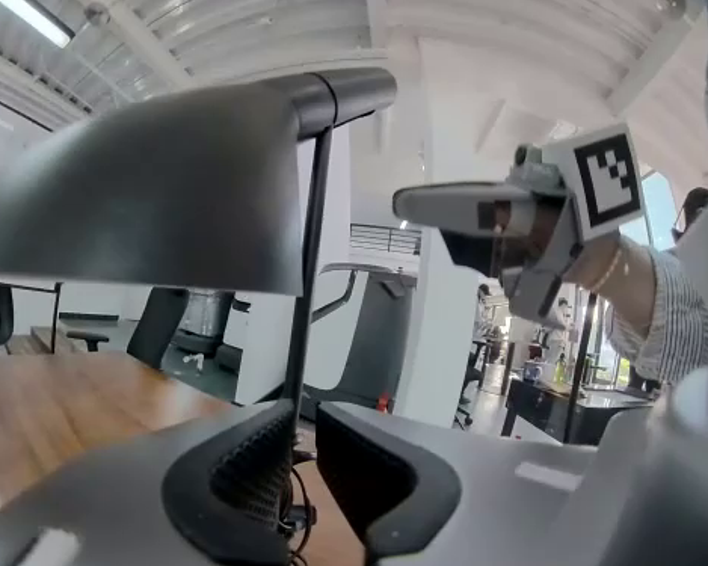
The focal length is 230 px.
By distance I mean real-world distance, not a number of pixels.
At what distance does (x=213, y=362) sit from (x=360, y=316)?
5.072 ft

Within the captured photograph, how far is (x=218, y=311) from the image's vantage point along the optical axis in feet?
6.64

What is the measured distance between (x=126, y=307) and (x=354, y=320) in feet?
10.61

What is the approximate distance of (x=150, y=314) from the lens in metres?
0.90

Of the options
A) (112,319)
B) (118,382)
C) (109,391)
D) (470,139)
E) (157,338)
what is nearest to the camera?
(109,391)

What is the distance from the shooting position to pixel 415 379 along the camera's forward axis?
2.759 feet

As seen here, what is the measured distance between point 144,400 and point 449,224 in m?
0.63

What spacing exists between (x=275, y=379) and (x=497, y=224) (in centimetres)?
147.7

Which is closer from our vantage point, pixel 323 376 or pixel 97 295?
pixel 323 376

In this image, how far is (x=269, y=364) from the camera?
3.971 feet

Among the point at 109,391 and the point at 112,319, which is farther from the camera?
the point at 112,319

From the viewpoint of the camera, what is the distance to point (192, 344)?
1849 mm

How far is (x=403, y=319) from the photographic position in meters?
1.29

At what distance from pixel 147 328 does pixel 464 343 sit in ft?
4.84

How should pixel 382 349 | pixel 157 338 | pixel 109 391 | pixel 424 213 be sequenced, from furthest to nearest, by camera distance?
1. pixel 382 349
2. pixel 157 338
3. pixel 109 391
4. pixel 424 213

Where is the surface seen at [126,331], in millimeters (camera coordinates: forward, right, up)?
(1860, -2699, -574)

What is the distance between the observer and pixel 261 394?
3.826ft

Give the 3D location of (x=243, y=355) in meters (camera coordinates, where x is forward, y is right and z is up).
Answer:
(1.087, -0.580, -0.393)

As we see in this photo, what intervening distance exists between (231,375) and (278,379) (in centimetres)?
61.2

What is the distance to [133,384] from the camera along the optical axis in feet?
1.22

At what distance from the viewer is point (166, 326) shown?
31.37 inches

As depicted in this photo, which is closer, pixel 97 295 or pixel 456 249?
pixel 456 249

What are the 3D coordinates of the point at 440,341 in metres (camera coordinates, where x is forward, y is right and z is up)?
(0.856, 0.331, -0.219)
